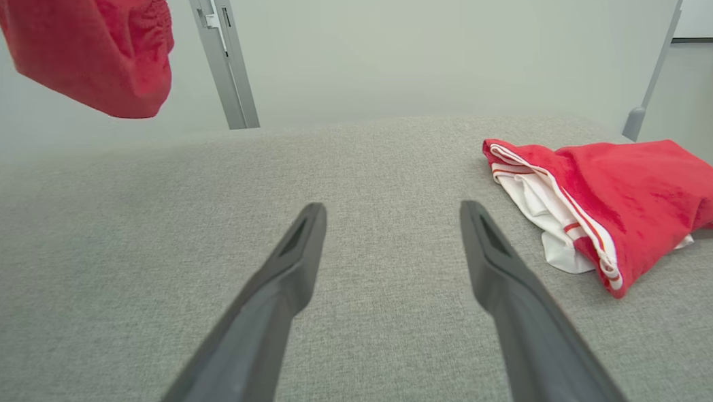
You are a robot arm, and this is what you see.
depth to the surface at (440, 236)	26.1 cm
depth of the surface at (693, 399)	16.2 cm
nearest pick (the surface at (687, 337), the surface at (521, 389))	The surface at (521, 389)
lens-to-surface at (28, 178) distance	39.9 cm
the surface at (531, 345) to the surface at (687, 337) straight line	21.2 cm
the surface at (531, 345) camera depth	6.4 cm
